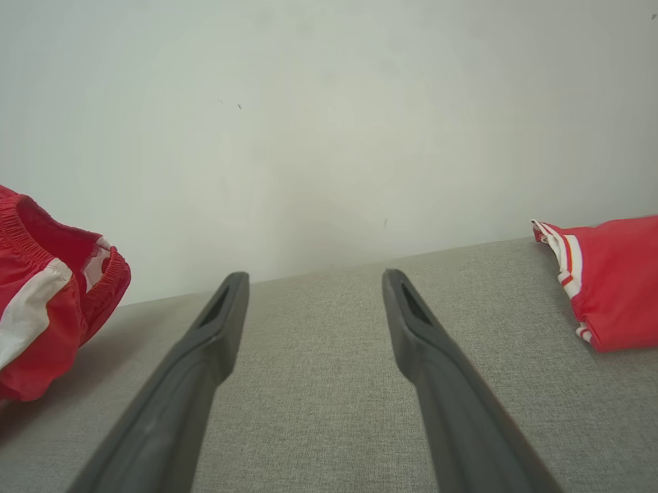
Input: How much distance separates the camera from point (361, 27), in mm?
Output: 447 millimetres
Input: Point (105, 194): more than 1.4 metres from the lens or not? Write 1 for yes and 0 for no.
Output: 0
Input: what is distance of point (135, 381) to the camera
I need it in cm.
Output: 32.3 centimetres
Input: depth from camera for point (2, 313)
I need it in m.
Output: 0.273 metres
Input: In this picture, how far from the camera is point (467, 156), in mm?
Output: 487 millimetres
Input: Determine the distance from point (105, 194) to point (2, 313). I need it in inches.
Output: 17.0 inches
